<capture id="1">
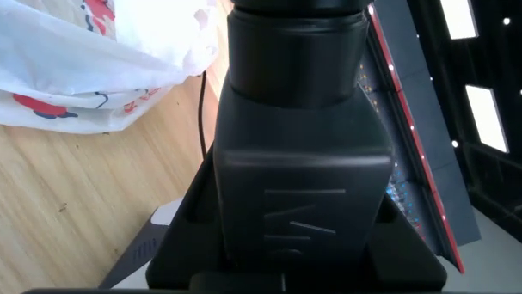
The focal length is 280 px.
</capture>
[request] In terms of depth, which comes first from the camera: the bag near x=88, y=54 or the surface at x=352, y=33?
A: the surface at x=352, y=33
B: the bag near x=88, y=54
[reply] A
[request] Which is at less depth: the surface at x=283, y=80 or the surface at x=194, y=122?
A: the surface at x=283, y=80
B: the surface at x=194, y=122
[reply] A
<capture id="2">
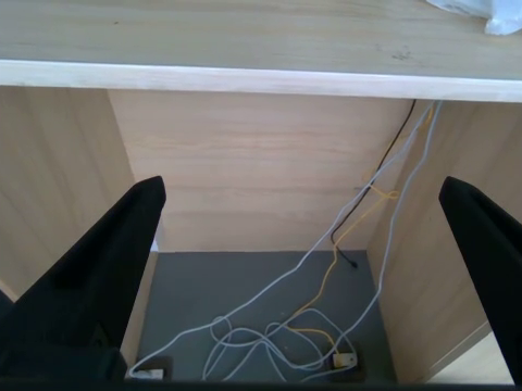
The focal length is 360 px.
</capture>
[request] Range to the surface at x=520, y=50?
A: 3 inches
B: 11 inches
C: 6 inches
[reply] B
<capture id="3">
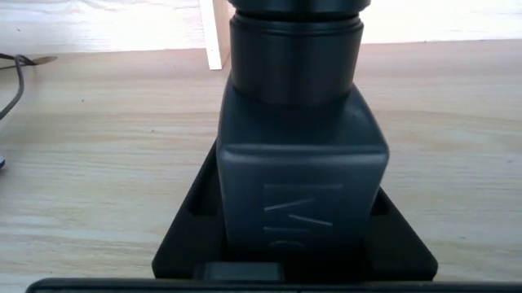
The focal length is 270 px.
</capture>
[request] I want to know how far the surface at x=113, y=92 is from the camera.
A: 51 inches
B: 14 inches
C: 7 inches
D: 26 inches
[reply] B
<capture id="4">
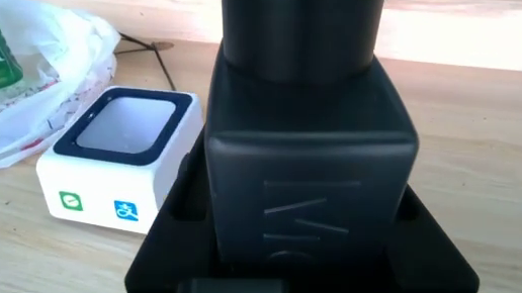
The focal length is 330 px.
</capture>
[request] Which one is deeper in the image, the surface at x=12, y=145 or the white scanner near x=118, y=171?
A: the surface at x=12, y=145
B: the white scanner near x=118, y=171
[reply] A
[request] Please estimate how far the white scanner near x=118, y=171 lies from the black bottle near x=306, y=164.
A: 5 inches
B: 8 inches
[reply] B
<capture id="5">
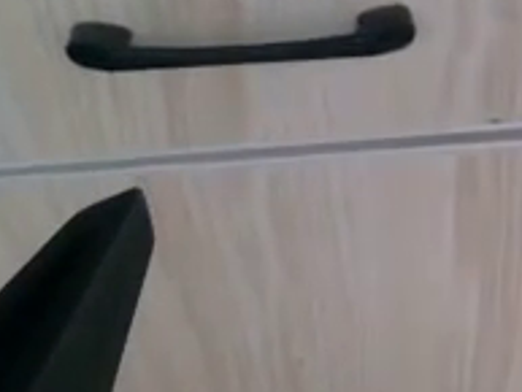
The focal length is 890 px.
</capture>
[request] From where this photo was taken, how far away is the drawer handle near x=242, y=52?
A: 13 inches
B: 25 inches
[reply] A
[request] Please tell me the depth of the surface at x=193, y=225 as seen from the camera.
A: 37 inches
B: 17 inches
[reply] B
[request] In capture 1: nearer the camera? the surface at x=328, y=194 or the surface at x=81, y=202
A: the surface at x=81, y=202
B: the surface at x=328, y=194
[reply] B
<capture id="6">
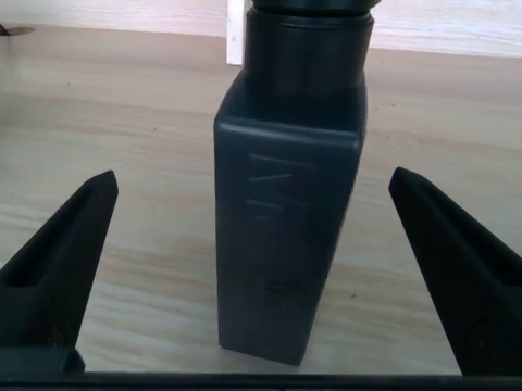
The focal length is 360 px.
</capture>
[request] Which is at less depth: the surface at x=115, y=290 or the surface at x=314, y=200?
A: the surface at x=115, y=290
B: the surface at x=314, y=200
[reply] B
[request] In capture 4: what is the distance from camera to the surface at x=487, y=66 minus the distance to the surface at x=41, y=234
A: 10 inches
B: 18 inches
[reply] A
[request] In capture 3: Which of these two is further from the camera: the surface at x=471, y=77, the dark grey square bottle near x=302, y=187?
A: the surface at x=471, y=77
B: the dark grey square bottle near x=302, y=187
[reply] A
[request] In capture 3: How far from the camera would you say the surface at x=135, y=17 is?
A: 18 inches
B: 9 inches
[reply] A
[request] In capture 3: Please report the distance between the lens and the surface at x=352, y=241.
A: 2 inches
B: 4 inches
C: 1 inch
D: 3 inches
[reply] D
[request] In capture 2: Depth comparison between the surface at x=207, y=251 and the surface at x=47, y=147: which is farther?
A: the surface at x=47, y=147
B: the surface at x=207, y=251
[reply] B
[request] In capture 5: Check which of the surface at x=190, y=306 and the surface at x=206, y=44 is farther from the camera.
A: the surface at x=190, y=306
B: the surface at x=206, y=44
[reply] A
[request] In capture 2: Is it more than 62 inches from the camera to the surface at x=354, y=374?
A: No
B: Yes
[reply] A
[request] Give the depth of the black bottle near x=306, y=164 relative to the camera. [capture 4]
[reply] 2 inches.
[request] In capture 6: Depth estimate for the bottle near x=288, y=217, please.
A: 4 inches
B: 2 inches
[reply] A
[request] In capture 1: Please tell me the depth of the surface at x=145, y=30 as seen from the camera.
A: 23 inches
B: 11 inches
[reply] B
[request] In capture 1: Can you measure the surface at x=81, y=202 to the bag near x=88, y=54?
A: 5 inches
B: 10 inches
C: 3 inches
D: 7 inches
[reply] C
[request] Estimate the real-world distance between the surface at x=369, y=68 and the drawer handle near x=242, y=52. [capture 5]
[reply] 2 inches.
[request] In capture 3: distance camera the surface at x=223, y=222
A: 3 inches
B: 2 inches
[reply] A
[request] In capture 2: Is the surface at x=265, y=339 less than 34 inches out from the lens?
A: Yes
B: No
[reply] B
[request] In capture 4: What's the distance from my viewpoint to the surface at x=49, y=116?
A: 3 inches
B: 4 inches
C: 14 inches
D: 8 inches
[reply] C
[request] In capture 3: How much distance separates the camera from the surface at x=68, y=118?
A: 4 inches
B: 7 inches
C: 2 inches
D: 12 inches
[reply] D
